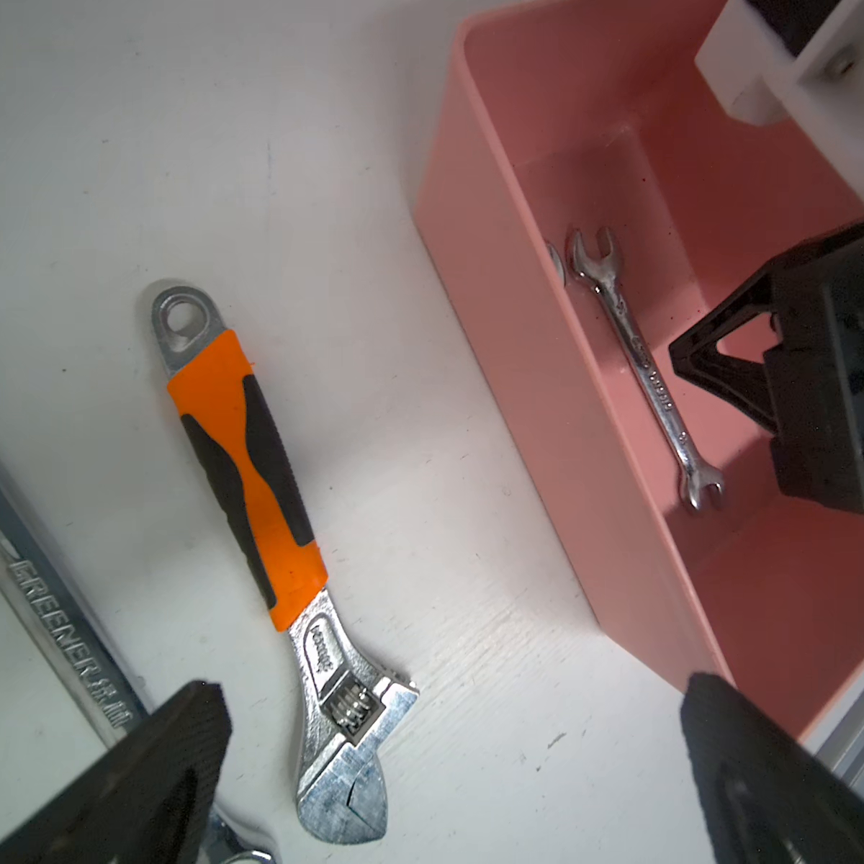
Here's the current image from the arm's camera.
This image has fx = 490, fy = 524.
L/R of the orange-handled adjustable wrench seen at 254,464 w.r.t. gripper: left
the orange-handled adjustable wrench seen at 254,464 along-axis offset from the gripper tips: 85mm
